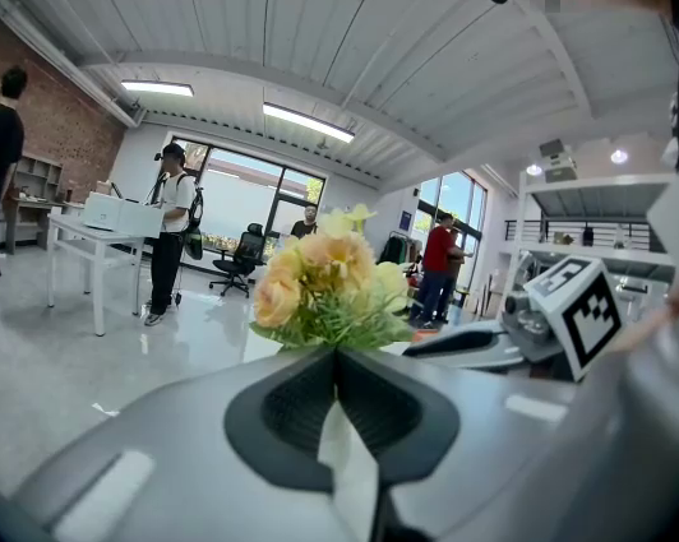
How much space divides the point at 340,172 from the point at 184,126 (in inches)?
129.35

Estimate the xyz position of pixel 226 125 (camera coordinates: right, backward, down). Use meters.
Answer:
(-2.112, -2.666, -2.695)

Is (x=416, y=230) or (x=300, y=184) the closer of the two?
(x=300, y=184)

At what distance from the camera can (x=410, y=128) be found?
2.026m

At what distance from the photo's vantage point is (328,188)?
12.261 ft

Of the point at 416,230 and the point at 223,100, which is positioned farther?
the point at 416,230

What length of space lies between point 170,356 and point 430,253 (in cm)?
322.8

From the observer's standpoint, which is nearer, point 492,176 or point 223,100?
point 223,100

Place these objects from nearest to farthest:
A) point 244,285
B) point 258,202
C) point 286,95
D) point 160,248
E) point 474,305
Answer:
point 160,248
point 286,95
point 244,285
point 258,202
point 474,305

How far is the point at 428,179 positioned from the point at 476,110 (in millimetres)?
1509

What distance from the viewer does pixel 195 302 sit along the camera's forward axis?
6.684 feet

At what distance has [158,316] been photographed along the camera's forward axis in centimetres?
145.2

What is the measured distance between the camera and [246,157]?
3.276m

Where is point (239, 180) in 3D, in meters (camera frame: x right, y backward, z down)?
(-2.021, -3.324, -1.805)

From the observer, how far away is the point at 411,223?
448.8 cm

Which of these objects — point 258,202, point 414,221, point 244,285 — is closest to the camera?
point 244,285

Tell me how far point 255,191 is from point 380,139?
2.569 meters

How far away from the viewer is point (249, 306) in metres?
2.476

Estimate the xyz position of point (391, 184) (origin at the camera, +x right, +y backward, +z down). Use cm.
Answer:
(106.6, -360.2, -174.7)

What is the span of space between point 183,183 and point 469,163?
3292mm

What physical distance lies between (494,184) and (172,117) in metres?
8.959

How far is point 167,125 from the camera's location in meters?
2.303

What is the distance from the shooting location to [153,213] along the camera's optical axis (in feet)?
3.727
